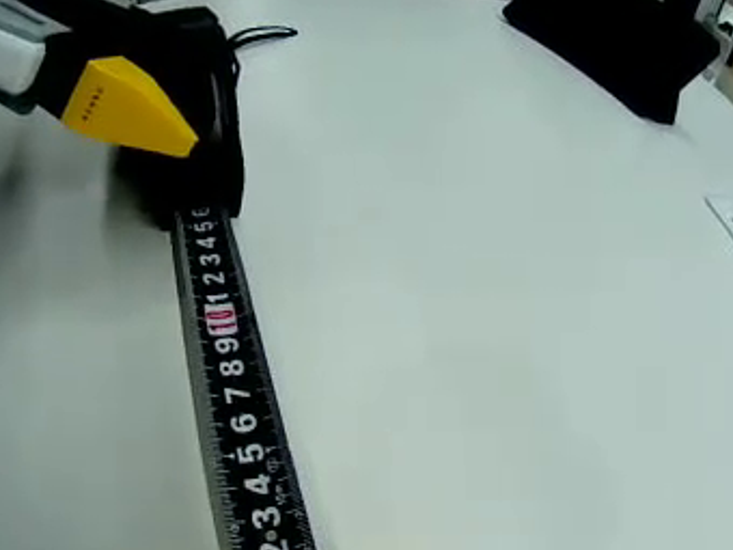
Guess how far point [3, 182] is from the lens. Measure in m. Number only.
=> 0.209
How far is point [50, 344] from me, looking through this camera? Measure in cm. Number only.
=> 14.7
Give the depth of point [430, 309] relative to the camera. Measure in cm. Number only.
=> 18.3
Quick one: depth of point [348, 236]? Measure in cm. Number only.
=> 20.3
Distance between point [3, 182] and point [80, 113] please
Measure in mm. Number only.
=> 134
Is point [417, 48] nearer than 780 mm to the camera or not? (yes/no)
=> Yes.
